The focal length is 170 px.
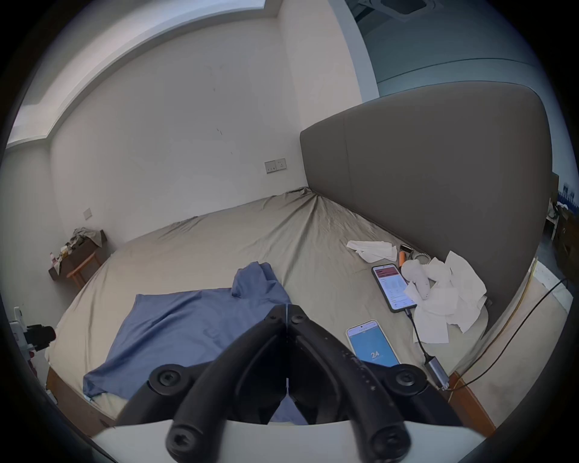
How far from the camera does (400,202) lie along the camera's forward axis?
1.610 ft

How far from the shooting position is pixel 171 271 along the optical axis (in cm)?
64.1

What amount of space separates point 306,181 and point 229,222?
0.78m

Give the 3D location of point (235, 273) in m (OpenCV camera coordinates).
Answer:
(-0.186, 0.146, 0.566)

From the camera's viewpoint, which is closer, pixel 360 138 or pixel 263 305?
pixel 263 305

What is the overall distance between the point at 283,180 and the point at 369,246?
108.0cm

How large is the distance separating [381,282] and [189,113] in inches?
65.34

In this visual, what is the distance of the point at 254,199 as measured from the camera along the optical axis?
1452 millimetres

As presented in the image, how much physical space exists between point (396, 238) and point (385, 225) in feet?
0.24

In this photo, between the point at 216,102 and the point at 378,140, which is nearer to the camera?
the point at 378,140

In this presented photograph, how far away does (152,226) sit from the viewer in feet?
4.27

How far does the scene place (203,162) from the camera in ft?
4.02

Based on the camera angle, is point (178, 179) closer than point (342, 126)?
No

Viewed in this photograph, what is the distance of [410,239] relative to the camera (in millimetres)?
492

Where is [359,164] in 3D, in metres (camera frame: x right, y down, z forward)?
(0.294, -0.287, 0.653)

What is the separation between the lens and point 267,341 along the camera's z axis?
0.228 ft

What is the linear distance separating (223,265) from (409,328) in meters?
0.63

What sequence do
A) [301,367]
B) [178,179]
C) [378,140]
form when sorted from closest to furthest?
[301,367]
[378,140]
[178,179]

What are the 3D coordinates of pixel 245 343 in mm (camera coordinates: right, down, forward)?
(-20, 50, 65)

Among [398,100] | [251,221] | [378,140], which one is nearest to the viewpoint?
[398,100]

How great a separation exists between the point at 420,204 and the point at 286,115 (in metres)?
1.28

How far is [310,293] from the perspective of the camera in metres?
0.43

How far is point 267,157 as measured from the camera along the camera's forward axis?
1.34 meters
